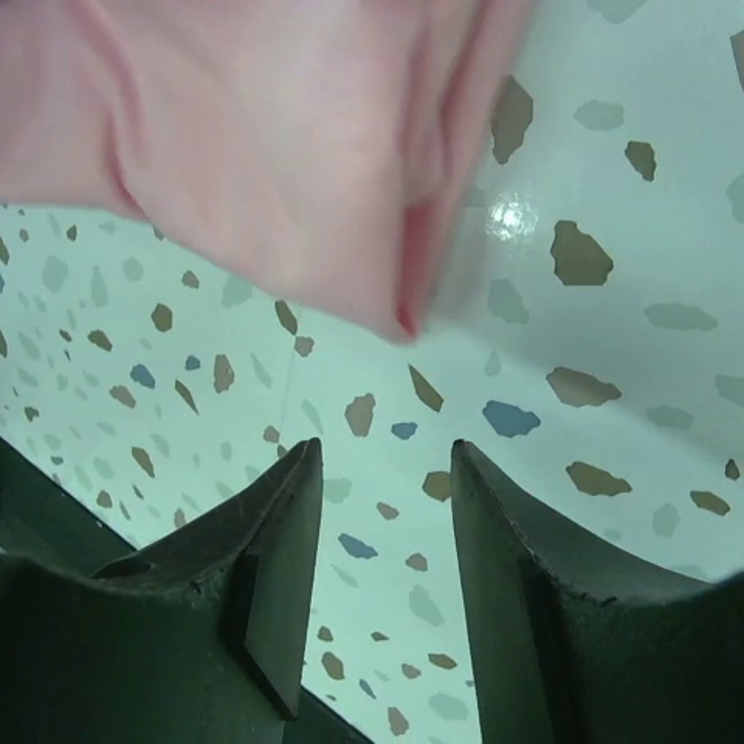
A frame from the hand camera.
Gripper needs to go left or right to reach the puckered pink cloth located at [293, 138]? Left.
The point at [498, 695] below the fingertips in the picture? Yes.
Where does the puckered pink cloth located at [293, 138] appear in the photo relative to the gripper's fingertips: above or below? Above.
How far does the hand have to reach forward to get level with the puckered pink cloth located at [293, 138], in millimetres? 68 mm.
